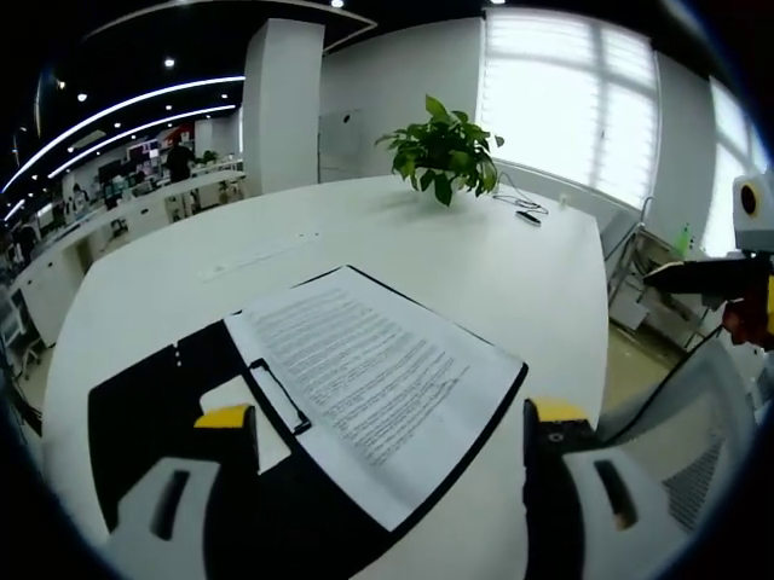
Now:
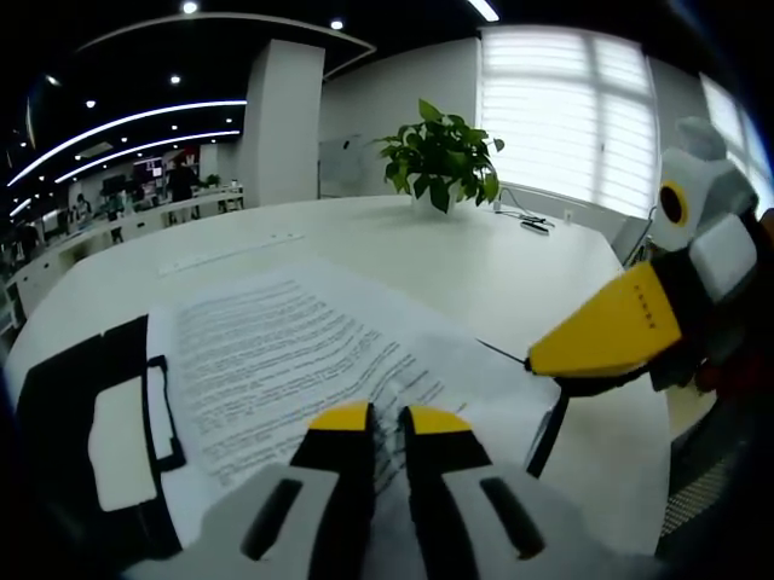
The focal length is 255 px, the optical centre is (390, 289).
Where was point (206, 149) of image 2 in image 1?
[201, 125]
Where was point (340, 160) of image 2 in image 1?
[340, 133]
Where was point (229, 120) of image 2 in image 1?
[224, 95]
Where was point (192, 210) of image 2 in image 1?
[192, 191]
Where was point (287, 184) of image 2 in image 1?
[288, 159]
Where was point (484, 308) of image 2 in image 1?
[477, 307]
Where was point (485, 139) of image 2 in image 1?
[487, 137]
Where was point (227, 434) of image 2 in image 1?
[336, 401]
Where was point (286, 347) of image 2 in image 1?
[354, 342]
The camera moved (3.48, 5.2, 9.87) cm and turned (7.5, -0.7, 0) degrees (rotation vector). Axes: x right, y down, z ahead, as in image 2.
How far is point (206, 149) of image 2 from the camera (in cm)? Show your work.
In image 1: (201, 125)
Lens distortion: too large to triangulate
Estimated depth ≈ 454.5 cm
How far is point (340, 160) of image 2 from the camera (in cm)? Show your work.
In image 1: (340, 133)
Lens distortion: too large to triangulate
Estimated depth ≈ 304.0 cm
